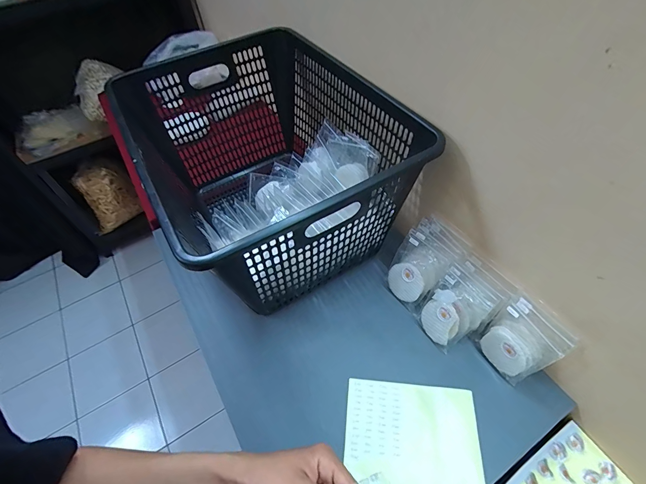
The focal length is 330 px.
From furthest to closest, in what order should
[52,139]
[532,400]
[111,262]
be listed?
[111,262] → [52,139] → [532,400]

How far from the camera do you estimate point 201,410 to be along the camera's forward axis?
1.650 metres

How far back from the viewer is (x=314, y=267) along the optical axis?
590 mm

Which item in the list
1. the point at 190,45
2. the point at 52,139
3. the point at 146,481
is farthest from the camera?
the point at 52,139

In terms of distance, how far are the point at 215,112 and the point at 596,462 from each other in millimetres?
1032

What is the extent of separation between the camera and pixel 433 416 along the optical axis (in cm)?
54.8

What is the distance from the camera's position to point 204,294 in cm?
183.5

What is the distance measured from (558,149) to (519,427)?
26.24 inches

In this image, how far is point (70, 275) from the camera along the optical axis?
1.974 metres

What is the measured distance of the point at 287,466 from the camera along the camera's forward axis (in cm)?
34.0

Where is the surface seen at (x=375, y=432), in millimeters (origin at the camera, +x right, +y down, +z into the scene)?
(86, 313, 548)

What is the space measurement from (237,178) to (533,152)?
80.0 centimetres

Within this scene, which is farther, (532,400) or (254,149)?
(254,149)

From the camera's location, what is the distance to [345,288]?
0.702 m

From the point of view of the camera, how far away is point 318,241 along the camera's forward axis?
1.697ft

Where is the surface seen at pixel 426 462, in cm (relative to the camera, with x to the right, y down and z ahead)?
(15.9, 34.0, 51.5)

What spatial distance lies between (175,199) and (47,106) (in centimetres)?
131.5

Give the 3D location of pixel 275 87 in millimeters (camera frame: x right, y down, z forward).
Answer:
(-122, -398, 860)

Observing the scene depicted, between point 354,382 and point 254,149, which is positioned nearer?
point 354,382

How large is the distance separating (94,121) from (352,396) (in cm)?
169.8

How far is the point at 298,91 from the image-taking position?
2.802 ft

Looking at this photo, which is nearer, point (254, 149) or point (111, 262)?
point (254, 149)

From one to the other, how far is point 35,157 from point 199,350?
116.2 centimetres
